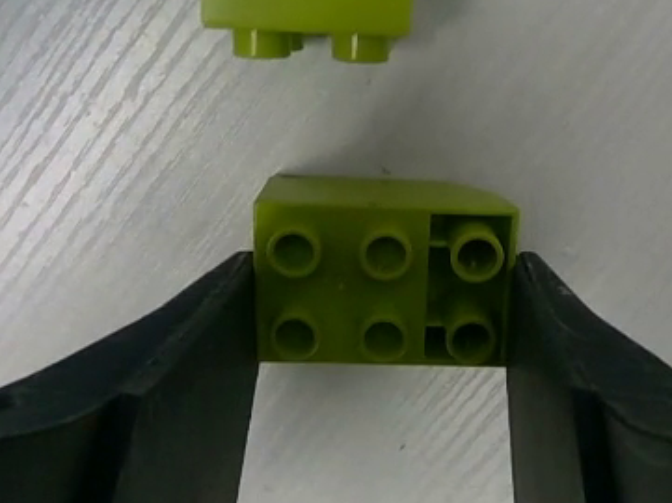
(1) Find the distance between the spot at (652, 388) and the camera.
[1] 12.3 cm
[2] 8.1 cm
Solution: [2]
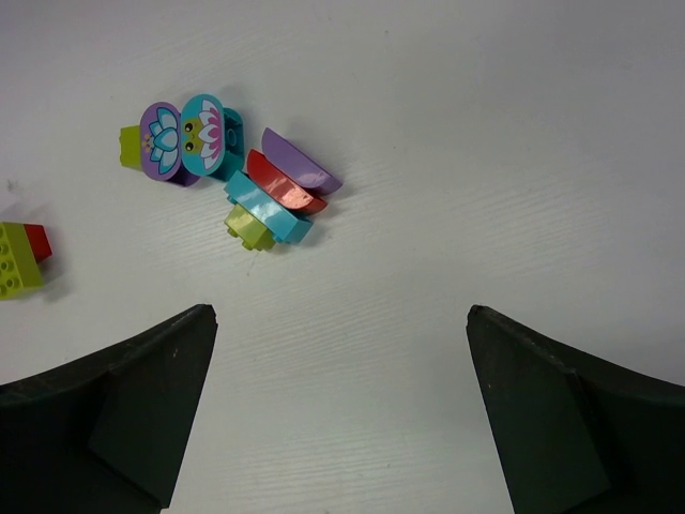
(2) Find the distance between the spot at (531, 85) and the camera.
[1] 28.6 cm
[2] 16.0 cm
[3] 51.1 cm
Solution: [1]
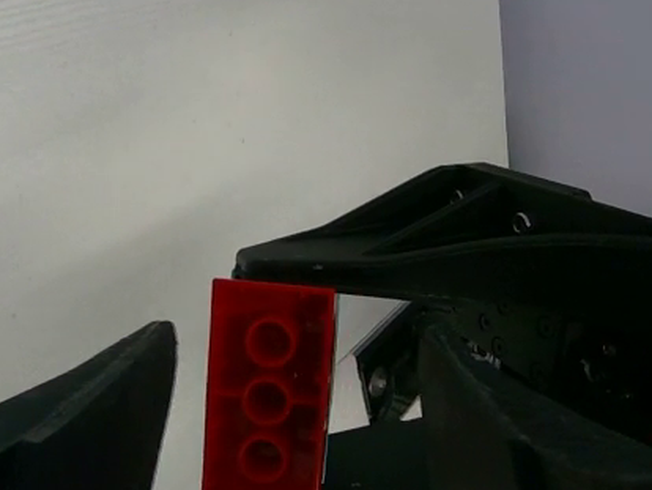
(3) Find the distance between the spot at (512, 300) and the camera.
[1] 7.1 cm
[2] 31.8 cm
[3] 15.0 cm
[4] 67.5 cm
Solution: [3]
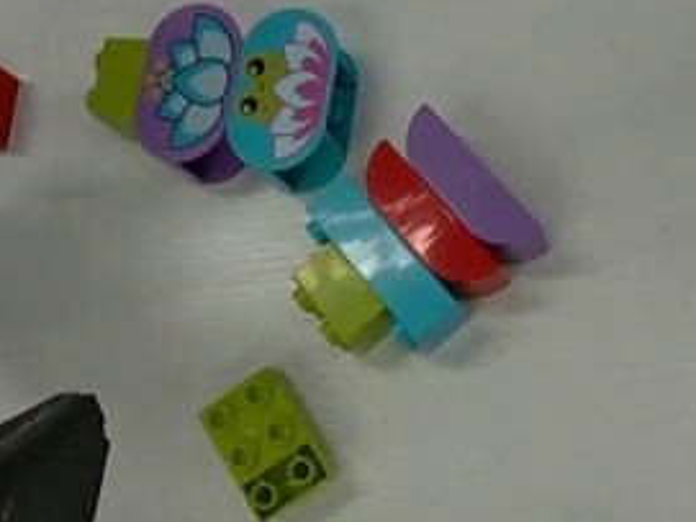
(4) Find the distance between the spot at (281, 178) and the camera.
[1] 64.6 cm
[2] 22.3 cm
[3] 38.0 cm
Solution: [3]
